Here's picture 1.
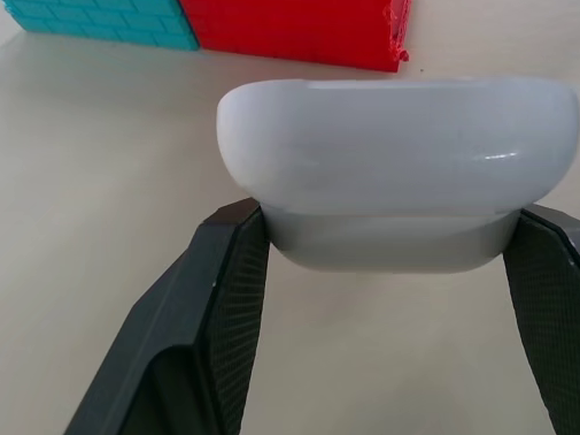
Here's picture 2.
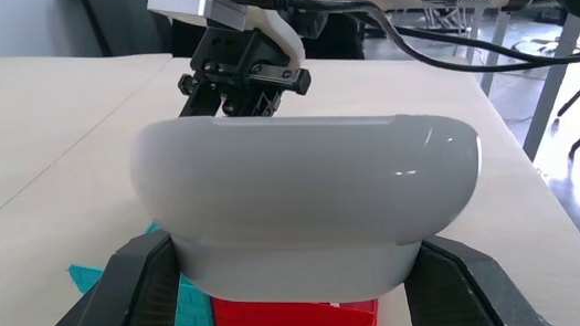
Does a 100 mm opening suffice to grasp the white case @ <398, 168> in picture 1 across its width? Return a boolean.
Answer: True
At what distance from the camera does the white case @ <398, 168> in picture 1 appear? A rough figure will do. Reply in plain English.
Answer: 71 mm or so.
